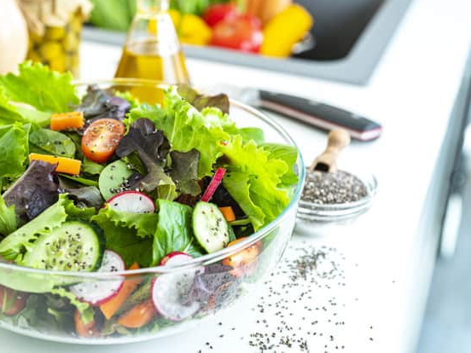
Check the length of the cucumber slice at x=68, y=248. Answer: 5.0 cm
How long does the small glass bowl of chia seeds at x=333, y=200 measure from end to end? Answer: 6.7 cm
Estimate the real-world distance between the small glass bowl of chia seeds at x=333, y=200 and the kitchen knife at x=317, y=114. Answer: 13.7 cm
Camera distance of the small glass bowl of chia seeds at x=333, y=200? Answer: 74.4 cm
